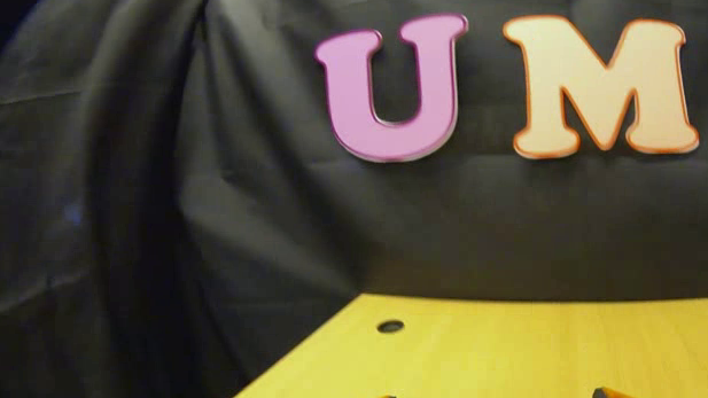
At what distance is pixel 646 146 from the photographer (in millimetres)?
488

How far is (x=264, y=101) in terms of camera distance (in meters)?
0.790

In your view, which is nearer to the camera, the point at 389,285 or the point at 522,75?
the point at 522,75

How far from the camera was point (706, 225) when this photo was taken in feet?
1.444

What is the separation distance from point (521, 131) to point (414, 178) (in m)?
0.220

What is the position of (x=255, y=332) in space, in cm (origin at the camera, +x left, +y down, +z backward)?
(27.0, 35.1, -84.6)

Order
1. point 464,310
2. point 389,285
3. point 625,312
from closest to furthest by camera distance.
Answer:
1. point 625,312
2. point 464,310
3. point 389,285

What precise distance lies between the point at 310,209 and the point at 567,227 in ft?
1.717

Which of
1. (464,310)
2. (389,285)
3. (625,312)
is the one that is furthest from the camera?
(389,285)

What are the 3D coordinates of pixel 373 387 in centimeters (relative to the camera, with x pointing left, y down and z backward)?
(-0.7, 29.1, -45.2)

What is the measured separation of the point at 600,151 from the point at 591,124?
60 mm

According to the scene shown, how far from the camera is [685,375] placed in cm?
27.3

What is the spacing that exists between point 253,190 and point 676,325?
90.5 centimetres

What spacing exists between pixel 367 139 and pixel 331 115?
99 mm

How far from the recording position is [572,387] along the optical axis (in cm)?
34.4

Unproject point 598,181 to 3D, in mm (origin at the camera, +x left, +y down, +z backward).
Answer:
(-423, -46, -543)

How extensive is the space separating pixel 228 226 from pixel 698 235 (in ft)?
3.224

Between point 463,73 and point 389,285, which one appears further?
point 389,285

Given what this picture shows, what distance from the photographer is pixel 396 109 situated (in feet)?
2.218

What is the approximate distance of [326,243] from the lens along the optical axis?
2.616 ft

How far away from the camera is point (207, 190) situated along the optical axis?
842 millimetres

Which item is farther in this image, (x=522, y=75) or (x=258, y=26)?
(x=258, y=26)

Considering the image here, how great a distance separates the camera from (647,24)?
0.445m
